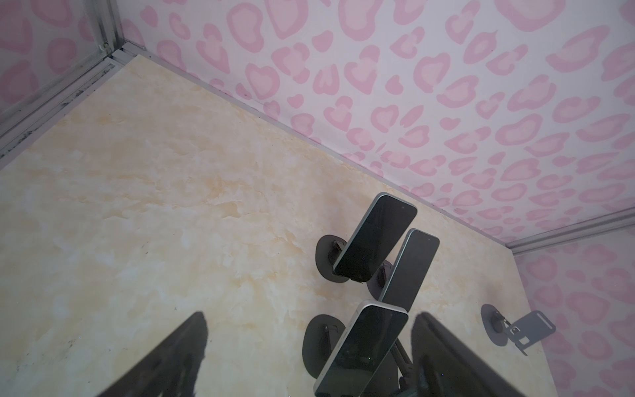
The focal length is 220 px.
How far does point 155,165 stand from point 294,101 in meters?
0.29

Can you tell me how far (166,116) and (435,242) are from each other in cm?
52.1

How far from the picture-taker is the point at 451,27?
13.65 inches

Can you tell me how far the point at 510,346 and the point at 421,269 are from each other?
0.37m

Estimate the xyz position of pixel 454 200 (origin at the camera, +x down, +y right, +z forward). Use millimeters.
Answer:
(6, 418, 637)

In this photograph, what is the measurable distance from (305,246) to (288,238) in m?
0.04

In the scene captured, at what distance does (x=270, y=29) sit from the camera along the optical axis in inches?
15.43

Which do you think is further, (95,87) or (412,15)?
(95,87)

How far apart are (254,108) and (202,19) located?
0.558 ft

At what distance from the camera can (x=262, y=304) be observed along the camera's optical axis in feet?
1.10

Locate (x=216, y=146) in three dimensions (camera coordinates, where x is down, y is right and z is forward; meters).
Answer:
(-0.090, -0.173, 0.415)

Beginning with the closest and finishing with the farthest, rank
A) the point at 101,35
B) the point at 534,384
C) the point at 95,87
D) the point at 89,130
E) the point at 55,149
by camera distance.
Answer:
1. the point at 55,149
2. the point at 89,130
3. the point at 95,87
4. the point at 101,35
5. the point at 534,384

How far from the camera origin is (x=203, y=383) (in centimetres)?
26.9

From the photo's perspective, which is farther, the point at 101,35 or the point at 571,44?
the point at 101,35

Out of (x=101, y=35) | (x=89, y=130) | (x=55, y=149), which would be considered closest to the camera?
(x=55, y=149)

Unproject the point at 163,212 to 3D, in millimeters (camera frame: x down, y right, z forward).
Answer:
(19, -216, 330)

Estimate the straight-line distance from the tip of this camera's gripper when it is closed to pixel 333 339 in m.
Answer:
0.29

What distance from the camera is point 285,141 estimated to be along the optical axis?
495 mm

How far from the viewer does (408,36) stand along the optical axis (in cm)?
36.5

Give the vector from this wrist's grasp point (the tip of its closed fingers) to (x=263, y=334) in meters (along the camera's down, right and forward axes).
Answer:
(0.132, -0.065, 0.224)

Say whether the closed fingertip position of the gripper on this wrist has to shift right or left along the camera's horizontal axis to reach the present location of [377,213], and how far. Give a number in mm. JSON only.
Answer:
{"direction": "right", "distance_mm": 97}

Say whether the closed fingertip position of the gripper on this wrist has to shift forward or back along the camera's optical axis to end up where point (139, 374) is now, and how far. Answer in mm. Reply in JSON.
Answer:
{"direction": "back", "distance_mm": 32}

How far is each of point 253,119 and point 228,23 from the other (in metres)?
0.16

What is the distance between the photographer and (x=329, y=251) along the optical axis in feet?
1.37

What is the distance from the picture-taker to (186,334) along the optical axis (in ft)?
0.26

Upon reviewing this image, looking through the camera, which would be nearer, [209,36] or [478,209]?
[209,36]

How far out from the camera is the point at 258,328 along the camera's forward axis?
319 mm
